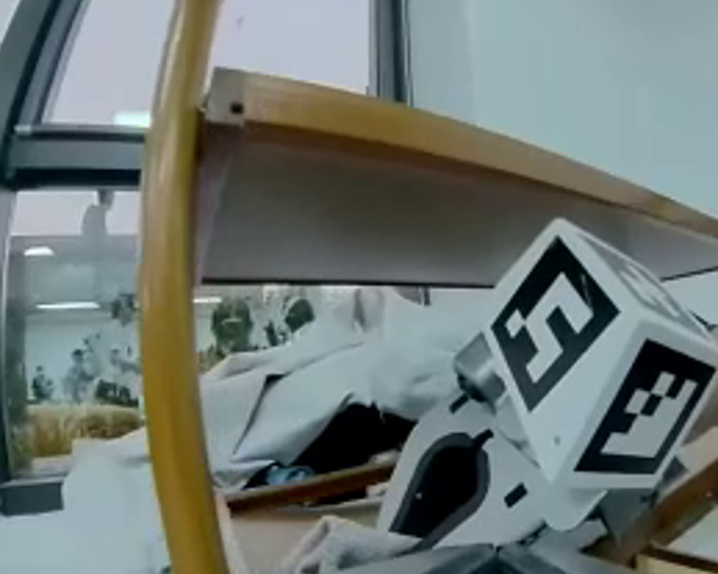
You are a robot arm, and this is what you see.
- the surface at (713, 164) distance from viewpoint: 42.1 inches.
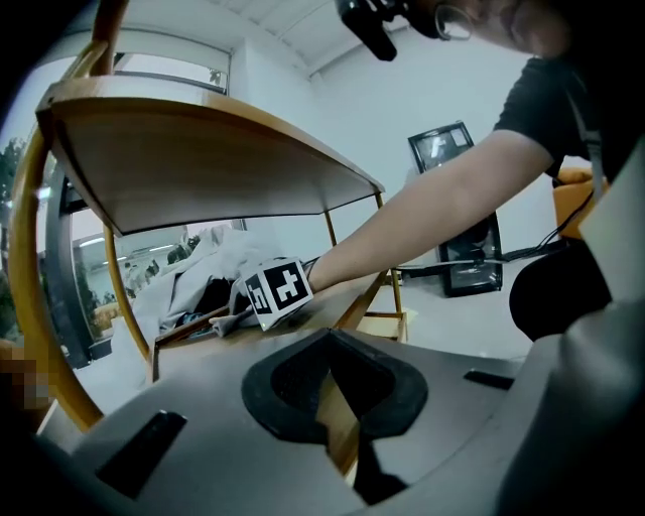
- the surface at (219, 168) distance from viewpoint: 5.2 inches.
